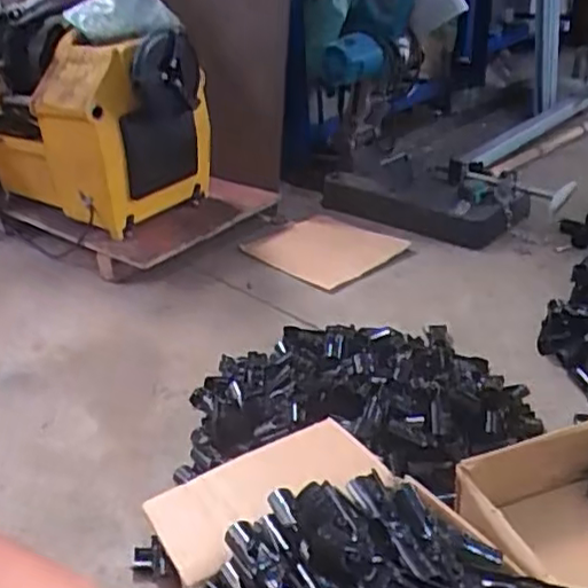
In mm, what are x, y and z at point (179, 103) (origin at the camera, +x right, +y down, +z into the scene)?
(-233, -387, 1471)

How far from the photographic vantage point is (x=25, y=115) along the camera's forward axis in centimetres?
150.4

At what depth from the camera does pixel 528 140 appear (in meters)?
2.115

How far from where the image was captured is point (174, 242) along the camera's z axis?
5.112 feet

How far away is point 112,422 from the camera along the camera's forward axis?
1.179 meters

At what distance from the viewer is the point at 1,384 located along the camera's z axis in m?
1.234

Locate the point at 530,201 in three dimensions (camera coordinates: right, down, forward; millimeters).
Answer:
(528, -208, 1636)

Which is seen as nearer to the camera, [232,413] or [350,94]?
[232,413]

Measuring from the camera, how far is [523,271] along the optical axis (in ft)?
4.693

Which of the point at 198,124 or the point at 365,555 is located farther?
the point at 198,124

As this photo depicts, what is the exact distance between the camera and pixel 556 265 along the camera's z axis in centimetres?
142.3

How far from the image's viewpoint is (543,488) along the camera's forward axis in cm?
92.8

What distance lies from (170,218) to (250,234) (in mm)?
229

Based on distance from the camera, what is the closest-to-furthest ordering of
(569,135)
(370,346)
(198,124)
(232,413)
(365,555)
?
(365,555) → (232,413) → (370,346) → (198,124) → (569,135)

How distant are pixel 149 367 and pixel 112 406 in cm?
10.9

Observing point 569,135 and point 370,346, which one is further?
point 569,135

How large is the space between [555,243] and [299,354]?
2.352ft

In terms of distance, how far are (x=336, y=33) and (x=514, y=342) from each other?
0.884 m

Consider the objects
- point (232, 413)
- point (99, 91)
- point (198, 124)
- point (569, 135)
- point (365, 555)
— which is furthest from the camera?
point (569, 135)

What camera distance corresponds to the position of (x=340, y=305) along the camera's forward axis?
1.368 meters

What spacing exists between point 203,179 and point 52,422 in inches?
27.23

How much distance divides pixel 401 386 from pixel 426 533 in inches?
15.11

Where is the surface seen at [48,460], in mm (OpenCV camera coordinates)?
(-382, 259, 1124)
